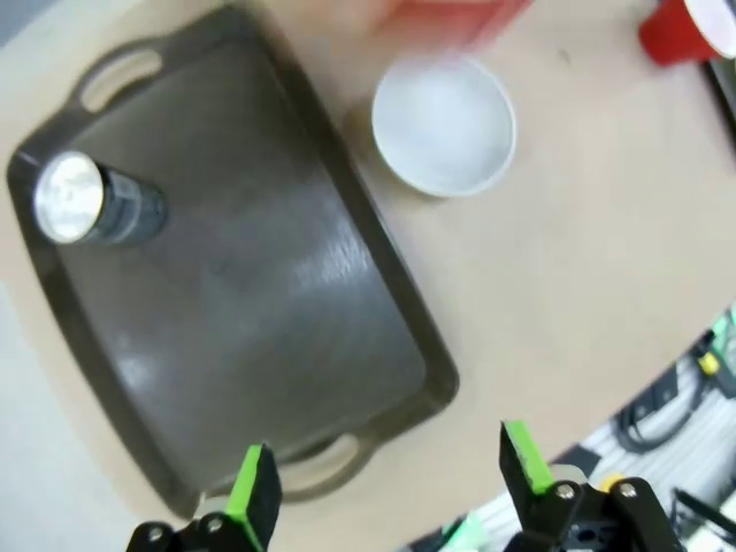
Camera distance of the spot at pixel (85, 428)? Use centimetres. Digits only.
31.4
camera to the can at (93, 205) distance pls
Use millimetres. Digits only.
203
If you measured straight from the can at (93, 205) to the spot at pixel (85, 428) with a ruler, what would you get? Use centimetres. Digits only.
23.5
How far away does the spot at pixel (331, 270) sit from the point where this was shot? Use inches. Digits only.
13.2
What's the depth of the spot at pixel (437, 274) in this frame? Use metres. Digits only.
0.358
